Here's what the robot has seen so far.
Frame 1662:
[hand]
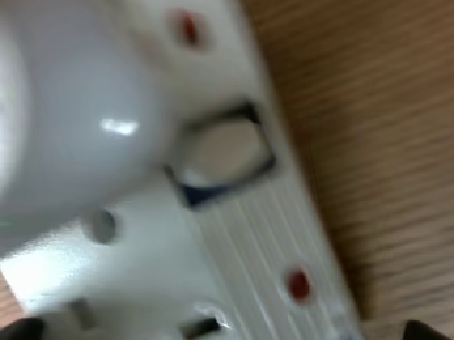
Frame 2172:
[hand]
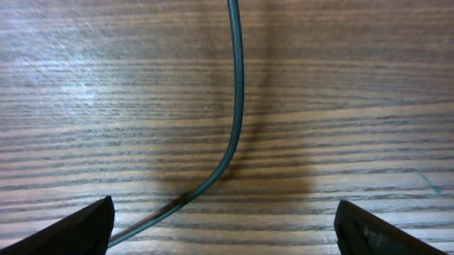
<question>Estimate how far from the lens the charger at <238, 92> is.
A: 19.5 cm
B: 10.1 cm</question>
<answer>B</answer>
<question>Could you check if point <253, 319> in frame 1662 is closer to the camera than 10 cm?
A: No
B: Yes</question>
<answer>B</answer>
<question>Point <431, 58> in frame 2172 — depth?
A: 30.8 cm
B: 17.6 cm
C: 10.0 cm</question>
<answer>C</answer>
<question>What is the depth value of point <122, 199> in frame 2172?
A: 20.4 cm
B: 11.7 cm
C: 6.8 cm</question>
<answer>B</answer>
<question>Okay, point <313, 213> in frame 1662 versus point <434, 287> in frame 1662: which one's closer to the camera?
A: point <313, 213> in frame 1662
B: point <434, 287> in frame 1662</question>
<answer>A</answer>
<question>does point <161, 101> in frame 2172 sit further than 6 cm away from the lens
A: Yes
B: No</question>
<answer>A</answer>
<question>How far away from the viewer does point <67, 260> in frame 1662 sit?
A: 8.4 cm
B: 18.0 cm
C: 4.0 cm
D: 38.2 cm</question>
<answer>A</answer>
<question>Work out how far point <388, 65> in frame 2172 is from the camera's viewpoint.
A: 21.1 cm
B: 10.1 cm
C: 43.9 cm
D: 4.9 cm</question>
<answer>B</answer>
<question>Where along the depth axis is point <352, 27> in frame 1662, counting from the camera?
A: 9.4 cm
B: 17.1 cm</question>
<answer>A</answer>
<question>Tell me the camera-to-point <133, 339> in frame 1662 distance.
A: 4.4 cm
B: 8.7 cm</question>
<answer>B</answer>
